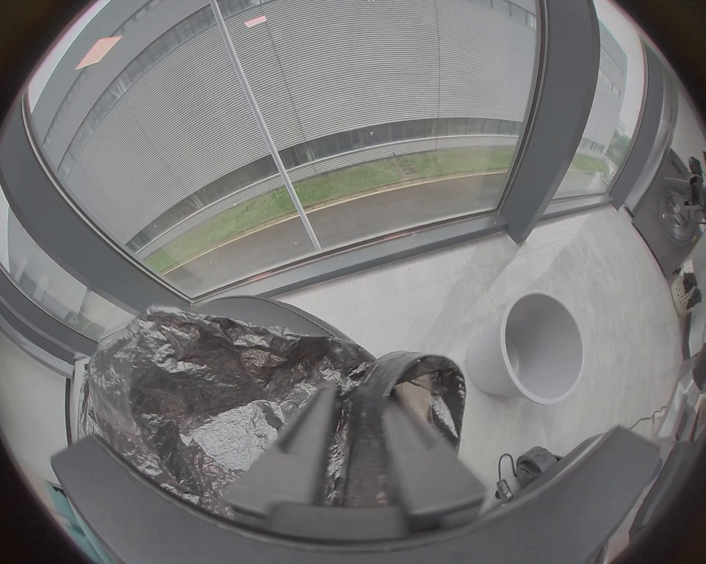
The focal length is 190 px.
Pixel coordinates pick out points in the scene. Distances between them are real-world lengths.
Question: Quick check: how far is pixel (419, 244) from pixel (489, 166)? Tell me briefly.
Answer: Close to 37.0 cm.

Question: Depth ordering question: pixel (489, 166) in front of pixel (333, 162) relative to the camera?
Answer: no

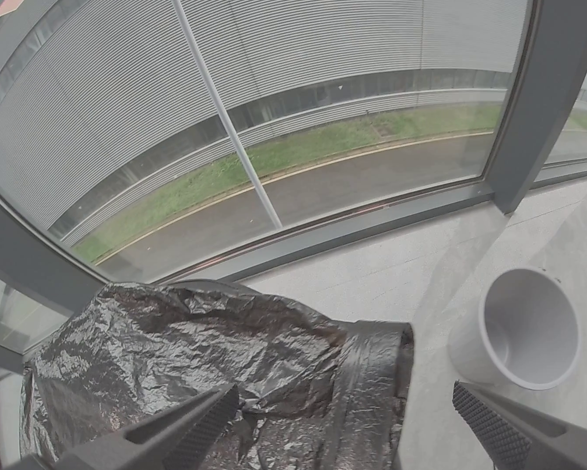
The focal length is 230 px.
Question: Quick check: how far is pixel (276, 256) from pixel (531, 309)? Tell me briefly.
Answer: Close to 63.9 cm.

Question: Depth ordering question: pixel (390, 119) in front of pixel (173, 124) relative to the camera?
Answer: no

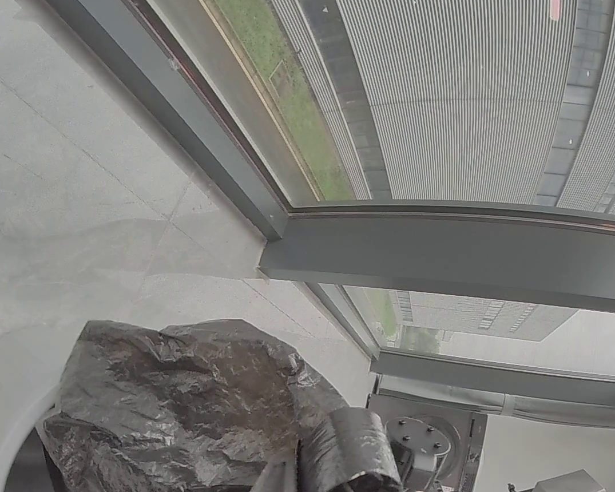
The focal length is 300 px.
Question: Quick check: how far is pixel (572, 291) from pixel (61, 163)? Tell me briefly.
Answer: Close to 77.1 cm.

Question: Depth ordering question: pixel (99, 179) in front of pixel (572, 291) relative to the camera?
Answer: yes

